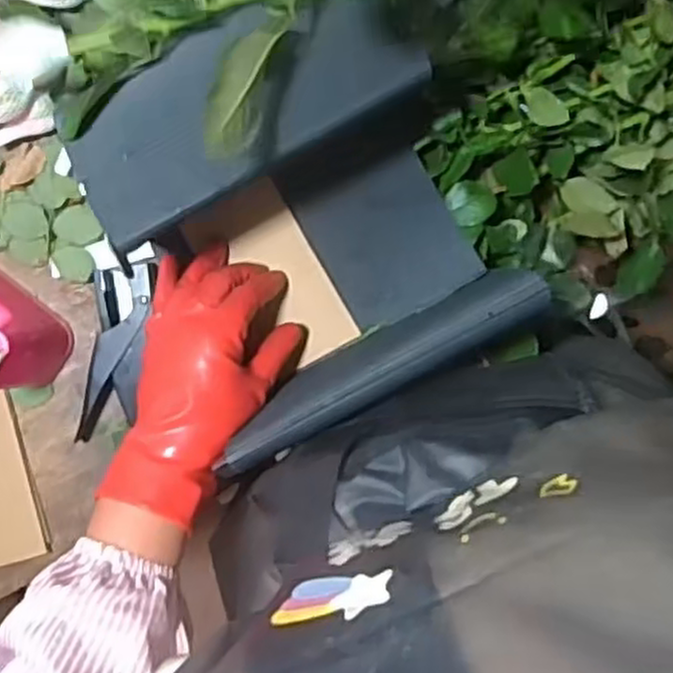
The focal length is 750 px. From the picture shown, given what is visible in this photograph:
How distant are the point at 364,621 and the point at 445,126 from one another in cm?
36.9

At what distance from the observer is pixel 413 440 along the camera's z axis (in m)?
0.446

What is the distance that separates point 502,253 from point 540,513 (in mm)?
324

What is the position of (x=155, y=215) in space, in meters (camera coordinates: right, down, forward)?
(-0.105, -0.071, 0.420)

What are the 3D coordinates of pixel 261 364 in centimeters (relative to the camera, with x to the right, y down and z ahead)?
(-5.3, 1.7, 51.4)

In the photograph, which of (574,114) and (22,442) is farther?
(22,442)

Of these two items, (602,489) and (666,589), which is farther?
(602,489)

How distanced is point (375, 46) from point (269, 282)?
18.8 cm

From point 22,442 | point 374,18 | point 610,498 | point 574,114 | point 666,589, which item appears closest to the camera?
point 666,589

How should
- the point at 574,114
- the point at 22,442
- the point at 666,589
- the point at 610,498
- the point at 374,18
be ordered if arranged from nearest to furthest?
the point at 666,589, the point at 610,498, the point at 374,18, the point at 574,114, the point at 22,442

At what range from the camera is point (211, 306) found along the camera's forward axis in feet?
1.651

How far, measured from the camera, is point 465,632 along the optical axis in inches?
10.08

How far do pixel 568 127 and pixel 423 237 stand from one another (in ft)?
0.419

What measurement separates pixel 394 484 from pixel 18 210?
0.384 meters

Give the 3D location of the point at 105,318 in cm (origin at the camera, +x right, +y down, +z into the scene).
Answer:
(-19.0, -1.5, 59.8)

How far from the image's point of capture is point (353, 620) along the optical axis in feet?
0.923

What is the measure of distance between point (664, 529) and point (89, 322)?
0.473 meters

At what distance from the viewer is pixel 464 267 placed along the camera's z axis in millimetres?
553

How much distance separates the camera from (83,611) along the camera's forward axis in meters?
0.420

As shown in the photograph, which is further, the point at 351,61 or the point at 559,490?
the point at 351,61

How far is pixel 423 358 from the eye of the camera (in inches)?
18.33

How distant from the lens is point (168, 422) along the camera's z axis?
0.478 metres

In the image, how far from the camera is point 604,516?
0.900ft
